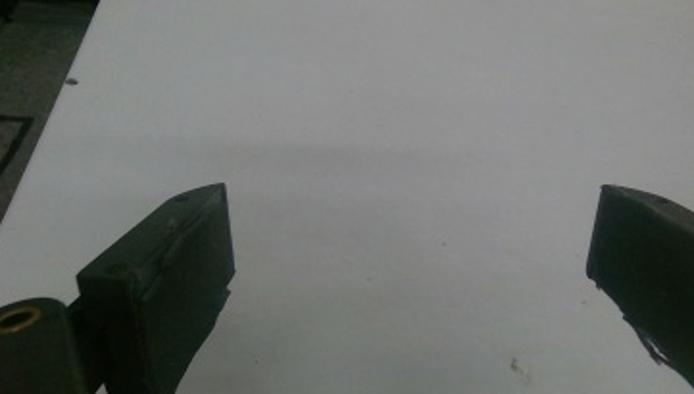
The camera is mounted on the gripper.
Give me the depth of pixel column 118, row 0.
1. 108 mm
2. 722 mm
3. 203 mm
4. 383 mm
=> 3.
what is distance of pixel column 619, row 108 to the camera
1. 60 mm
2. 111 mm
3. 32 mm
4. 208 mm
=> 4.
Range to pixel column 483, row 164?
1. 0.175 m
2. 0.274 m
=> 1.
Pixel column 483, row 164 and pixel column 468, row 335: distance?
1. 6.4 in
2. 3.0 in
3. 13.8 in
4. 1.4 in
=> 2.
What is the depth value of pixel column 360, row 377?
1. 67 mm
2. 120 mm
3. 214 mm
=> 2.
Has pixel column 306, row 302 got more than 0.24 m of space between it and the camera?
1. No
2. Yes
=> 1.
